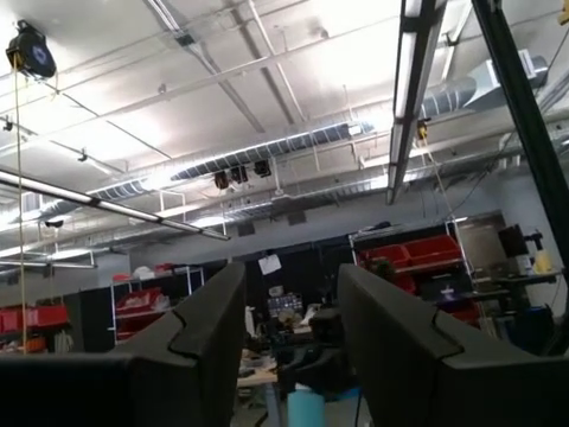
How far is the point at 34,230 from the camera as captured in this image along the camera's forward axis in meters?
4.82

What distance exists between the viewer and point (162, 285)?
513.8 centimetres

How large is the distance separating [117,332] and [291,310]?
2.35m

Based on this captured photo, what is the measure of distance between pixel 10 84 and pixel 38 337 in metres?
1.81

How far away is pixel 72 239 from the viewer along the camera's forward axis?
16.242 ft

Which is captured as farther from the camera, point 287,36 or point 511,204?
point 511,204

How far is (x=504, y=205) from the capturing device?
15.363 ft

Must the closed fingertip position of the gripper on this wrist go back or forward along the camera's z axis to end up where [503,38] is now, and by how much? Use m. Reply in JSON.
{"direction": "forward", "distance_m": 0.663}

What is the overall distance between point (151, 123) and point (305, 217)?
2.47 m

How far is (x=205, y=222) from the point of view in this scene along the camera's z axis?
523.0 centimetres

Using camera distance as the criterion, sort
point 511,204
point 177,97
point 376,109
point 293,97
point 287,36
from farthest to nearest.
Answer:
point 511,204
point 376,109
point 293,97
point 177,97
point 287,36

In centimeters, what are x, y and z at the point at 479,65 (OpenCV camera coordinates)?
(174.7, -132.8, 356.0)

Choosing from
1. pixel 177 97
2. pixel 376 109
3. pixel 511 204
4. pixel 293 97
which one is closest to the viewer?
pixel 177 97

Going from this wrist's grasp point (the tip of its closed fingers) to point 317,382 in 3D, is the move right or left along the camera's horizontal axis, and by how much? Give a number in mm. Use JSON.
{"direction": "right", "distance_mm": 41}

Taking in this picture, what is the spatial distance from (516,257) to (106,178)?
434.5 centimetres

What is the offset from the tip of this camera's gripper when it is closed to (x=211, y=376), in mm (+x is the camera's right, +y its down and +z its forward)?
(-16, 9, -43)

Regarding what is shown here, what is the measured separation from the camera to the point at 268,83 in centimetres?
329.1

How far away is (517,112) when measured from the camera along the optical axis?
0.75 meters

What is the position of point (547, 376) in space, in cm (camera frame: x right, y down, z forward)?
(2.7, 1.7, 4.0)

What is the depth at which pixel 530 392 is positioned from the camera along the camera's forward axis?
0.04 meters

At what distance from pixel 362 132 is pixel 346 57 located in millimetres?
964

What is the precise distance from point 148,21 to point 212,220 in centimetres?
312.0

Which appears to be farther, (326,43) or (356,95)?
(356,95)

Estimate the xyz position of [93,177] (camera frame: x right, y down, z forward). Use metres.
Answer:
(-2.102, -0.397, 4.070)

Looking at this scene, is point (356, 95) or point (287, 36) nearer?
point (287, 36)

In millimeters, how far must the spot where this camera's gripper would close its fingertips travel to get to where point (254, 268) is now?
4957

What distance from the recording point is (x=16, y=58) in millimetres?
2191
